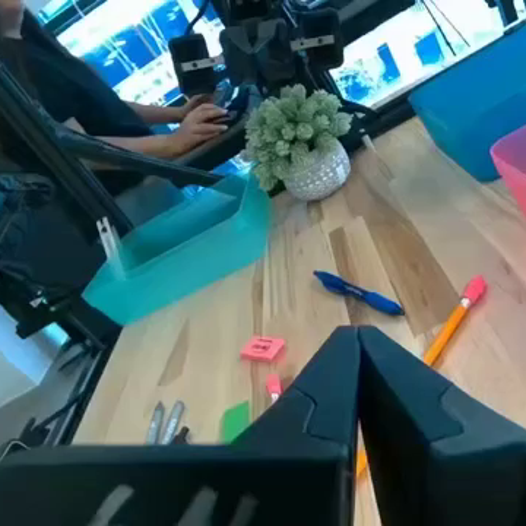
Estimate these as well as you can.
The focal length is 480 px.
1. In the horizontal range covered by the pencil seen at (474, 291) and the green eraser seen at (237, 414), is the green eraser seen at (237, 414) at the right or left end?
left
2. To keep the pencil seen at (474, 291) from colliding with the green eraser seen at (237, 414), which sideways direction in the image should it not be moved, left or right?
left
